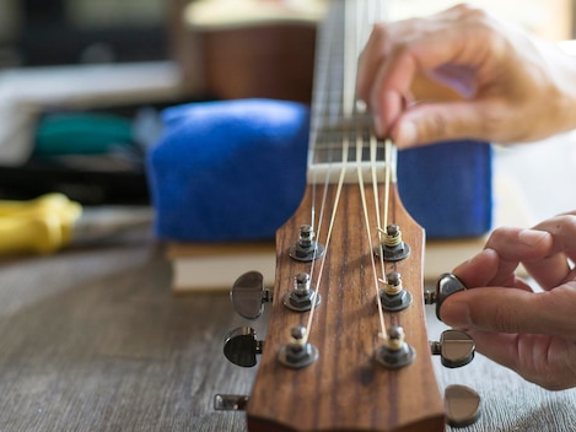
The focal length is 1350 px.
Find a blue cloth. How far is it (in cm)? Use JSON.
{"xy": [270, 166], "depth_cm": 76.2}
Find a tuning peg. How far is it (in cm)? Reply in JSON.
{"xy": [249, 295], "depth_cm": 54.6}
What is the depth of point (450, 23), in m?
0.724
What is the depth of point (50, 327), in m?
0.723
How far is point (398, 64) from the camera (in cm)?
70.4
